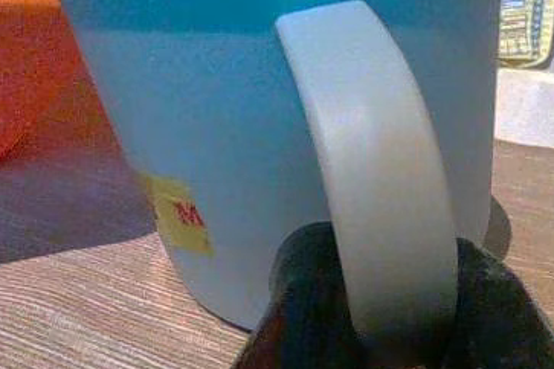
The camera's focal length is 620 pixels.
The longest measurement of the pale handle is around 4cm.
